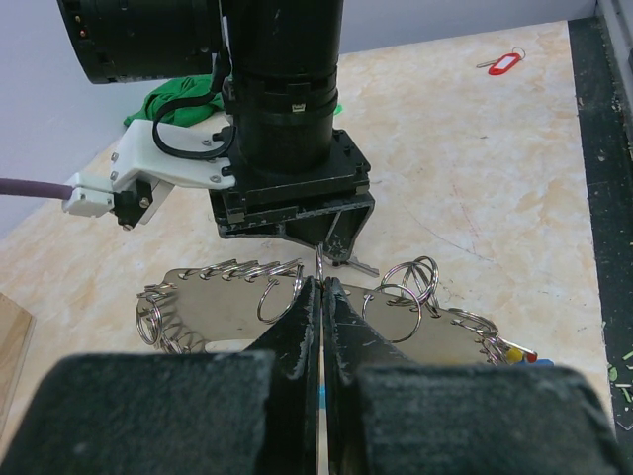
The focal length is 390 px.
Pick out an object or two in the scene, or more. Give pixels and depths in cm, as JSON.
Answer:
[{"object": "black rail", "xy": [605, 198], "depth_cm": 32.0}]

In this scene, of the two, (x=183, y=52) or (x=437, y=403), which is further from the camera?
(x=183, y=52)

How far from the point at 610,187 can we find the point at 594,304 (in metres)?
0.14

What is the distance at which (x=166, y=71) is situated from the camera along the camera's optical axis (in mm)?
167

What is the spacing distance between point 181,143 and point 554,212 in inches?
11.03

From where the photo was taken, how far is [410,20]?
0.64 m

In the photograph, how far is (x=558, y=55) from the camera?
469mm

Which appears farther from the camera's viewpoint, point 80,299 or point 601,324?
point 80,299

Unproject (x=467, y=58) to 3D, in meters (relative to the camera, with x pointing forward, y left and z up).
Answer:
(0.531, -0.202, 0.248)

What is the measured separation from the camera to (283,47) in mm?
172

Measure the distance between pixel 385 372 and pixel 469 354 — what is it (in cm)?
13.6

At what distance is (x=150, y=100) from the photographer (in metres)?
0.61

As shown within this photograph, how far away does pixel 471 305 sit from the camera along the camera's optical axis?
26.8cm

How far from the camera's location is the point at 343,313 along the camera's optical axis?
0.351ft

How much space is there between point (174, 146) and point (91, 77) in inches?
2.47

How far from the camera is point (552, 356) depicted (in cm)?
22.9

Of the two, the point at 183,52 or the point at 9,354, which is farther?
the point at 9,354

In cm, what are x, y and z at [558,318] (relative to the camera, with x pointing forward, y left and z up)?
(24.5, -15.1, -5.1)
